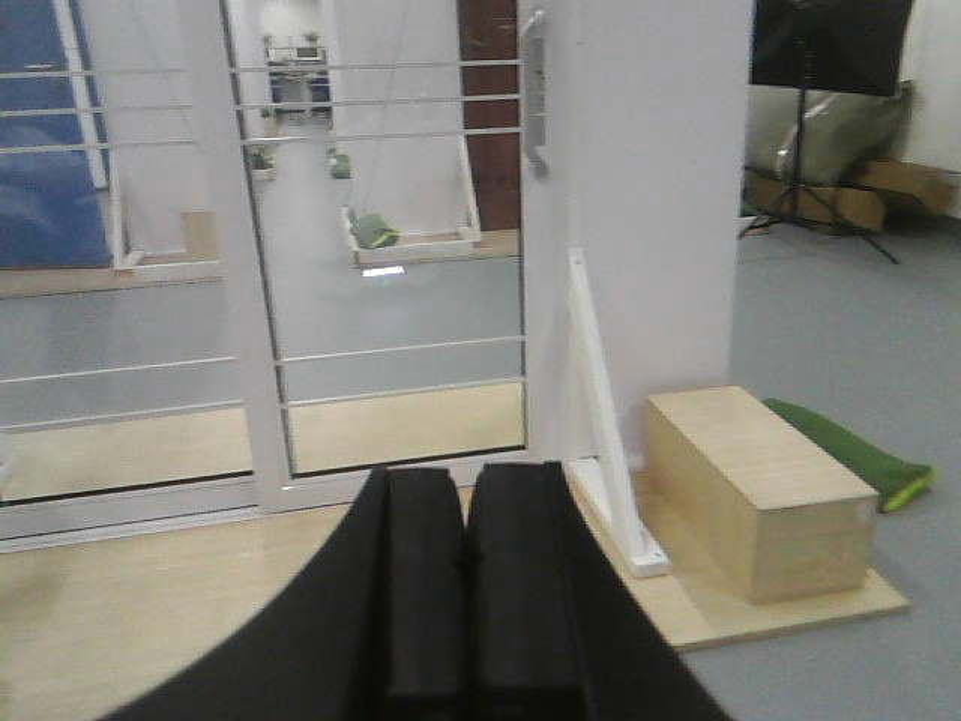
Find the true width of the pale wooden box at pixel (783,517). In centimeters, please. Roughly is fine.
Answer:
31
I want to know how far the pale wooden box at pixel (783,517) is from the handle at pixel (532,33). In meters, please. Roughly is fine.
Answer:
1.03
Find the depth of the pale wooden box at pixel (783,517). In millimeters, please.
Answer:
1364
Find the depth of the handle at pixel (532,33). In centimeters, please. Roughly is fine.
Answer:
146
